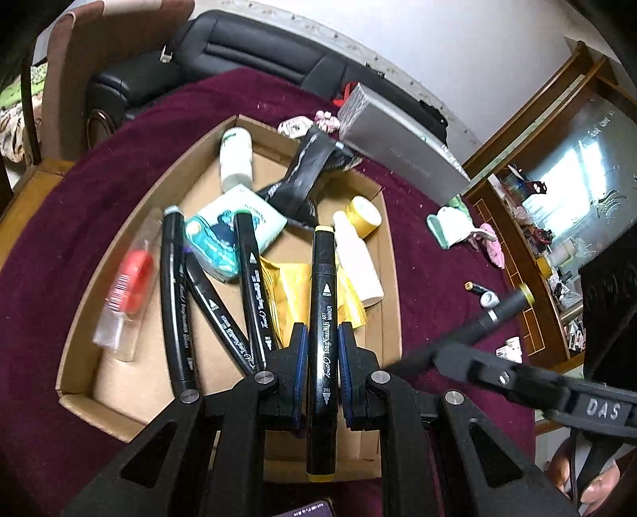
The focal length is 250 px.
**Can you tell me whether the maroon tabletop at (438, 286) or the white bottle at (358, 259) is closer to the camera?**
white bottle

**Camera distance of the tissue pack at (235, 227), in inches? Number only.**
6.3

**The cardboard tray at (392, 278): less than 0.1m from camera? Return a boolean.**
False

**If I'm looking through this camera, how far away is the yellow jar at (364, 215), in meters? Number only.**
0.240

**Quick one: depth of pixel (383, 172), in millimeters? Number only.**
419

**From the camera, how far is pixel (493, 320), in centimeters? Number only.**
10.1

